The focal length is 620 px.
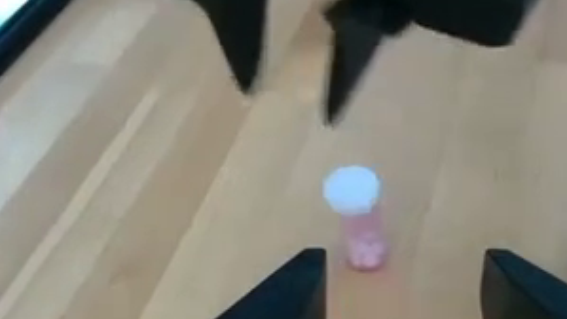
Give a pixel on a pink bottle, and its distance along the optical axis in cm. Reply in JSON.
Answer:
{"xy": [357, 215], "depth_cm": 29.8}

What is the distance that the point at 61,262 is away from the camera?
1.293 ft

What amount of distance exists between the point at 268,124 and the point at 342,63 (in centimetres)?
18.8

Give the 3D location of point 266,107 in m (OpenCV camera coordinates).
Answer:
(-0.011, -0.037, 0.449)

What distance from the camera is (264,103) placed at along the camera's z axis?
0.451 metres

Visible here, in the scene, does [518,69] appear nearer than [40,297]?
No

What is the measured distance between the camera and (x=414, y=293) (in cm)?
32.1

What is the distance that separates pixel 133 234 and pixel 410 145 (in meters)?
0.184

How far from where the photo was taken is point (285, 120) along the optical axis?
1.428ft

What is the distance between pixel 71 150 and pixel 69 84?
81 millimetres

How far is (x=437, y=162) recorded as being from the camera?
1.241 ft

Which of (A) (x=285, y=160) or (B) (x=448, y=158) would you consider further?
(A) (x=285, y=160)

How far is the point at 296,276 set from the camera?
94 millimetres

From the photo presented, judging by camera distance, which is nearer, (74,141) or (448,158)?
(448,158)

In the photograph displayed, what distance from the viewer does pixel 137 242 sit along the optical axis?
392mm

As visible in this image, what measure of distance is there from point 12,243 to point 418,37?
0.319 metres

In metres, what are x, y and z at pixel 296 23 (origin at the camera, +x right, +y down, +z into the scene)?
(0.012, -0.111, 0.511)

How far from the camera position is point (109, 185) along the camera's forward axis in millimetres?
431
